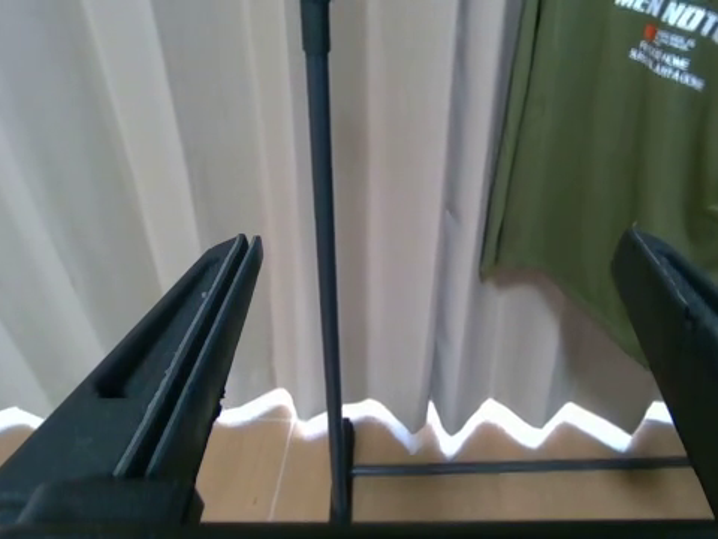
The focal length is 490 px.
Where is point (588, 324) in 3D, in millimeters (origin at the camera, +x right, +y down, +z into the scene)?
(400, 95, 825)

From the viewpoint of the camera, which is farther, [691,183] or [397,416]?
[397,416]

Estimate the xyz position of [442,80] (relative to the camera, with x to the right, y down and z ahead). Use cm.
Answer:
(10.7, -24.2, 62.1)

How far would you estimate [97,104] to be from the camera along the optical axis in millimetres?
723

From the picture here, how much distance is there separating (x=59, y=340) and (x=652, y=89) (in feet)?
3.444

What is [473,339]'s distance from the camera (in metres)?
0.860

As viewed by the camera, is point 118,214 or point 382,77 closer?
point 382,77

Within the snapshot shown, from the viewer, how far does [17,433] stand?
108.5 centimetres

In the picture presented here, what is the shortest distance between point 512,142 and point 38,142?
67.0cm

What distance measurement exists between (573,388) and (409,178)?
53.8 centimetres

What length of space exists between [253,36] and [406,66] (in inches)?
7.87

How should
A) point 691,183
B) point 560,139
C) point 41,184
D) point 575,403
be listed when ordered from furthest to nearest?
point 575,403 > point 41,184 > point 560,139 > point 691,183

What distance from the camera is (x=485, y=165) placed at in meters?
0.659

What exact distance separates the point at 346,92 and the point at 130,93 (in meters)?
0.289

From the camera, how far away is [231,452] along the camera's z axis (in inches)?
39.69

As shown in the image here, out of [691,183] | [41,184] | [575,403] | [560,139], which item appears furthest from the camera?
[575,403]

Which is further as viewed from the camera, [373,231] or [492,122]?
[373,231]

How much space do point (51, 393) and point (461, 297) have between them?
34.20 inches

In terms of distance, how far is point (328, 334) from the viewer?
64.2cm

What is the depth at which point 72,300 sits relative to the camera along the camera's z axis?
0.904 meters

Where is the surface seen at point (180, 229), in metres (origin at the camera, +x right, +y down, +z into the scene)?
(-0.278, -0.062, 0.795)

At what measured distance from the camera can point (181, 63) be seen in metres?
0.654

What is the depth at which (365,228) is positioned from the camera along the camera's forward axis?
0.814 metres
